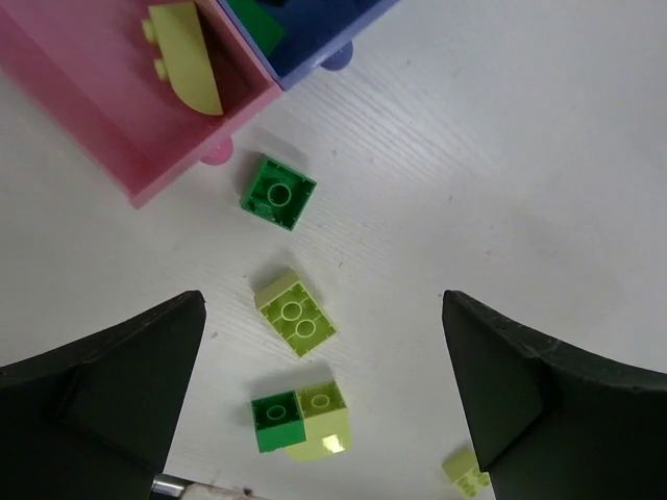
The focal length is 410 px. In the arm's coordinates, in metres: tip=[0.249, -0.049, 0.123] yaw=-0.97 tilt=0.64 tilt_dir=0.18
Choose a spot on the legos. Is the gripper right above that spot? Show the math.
Legos: pixel (279, 195)
Spot straight below the gripper: (274, 228)
Gap right in the image ≈ 0.001 m
Gap up in the image ≈ 0.023 m
Image right, in the arm's axes = (cos(yaw), sin(yaw)) = (cos(-0.97), sin(-0.97)) = (0.565, -0.825)
Image up, in the arm's axes = (-sin(yaw), cos(yaw)) = (0.825, 0.565)
Move = gap right × image right + gap up × image up = 0.001 × (0.565, -0.825) + 0.023 × (0.825, 0.565) = (0.020, 0.012) m
Target = tip + move = (0.249, -0.049) + (0.020, 0.012) = (0.269, -0.037) m
Length of the move = √(0.020² + 0.012²) = 0.023 m
Lined up (within 0.02 m)? 0.023 ≥ 0.02, so no
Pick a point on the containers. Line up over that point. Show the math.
Containers: pixel (72, 73)
Spot straight below the gripper: (274, 228)
Gap right in the image ≈ -0.094 m
Gap up in the image ≈ 0.087 m
Image right, in the arm's axes = (cos(yaw), sin(yaw)) = (cos(-0.97), sin(-0.97)) = (0.565, -0.825)
Image up, in the arm's axes = (-sin(yaw), cos(yaw)) = (0.825, 0.565)
Move = gap right × image right + gap up × image up = -0.094 × (0.565, -0.825) + 0.087 × (0.825, 0.565) = (0.019, 0.127) m
Target = tip + move = (0.249, -0.049) + (0.019, 0.127) = (0.268, 0.078) m
Length of the move = √(0.019² + 0.127²) = 0.128 m
Already lined up (within 0.02 m)? 0.128 ≥ 0.02, so no
